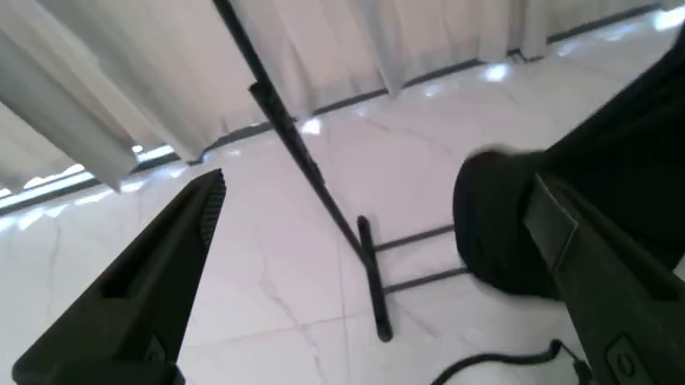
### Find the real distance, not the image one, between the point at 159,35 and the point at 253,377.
118 centimeters

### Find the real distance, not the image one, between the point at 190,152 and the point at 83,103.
45 centimeters

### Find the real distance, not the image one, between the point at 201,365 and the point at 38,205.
137 centimeters

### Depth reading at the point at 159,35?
133 centimeters

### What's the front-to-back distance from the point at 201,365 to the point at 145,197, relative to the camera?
53 centimeters

